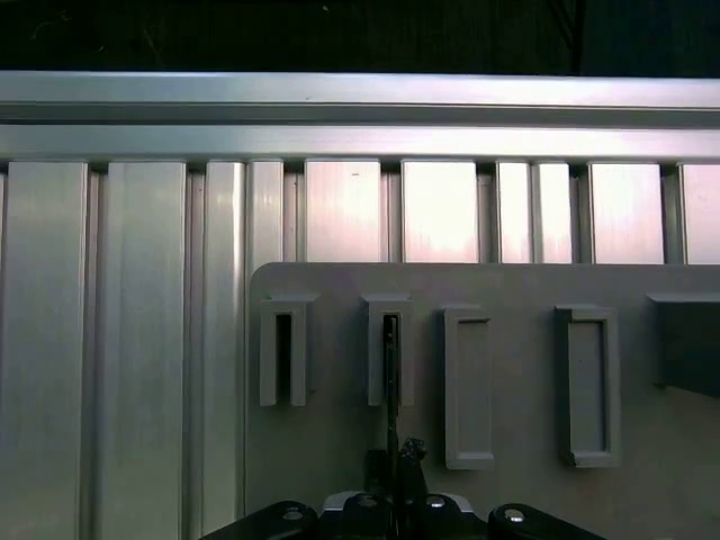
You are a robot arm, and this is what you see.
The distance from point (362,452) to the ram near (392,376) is 3.5 centimetres.
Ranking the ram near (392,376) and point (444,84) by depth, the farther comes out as point (444,84).
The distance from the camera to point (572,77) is 18.8 centimetres.
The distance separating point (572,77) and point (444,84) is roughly 5.6 centimetres.
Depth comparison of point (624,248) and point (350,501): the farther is point (624,248).
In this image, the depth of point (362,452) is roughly 17.0 centimetres.
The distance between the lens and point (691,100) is 18.7 centimetres.
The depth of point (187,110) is 18.1 centimetres.
